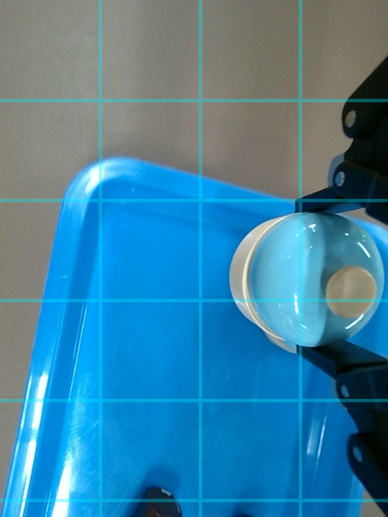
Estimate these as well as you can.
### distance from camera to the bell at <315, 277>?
11.8 centimetres

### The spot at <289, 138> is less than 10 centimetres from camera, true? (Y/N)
N

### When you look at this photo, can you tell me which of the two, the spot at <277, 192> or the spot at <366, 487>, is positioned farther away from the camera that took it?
the spot at <277, 192>

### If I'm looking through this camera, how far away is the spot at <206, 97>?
23.8 centimetres

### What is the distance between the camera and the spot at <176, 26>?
23.0 centimetres

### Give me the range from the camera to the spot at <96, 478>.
22.2 centimetres

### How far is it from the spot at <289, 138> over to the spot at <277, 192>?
4.7 centimetres

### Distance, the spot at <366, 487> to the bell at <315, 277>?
6.9 centimetres

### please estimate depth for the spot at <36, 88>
20.6 centimetres

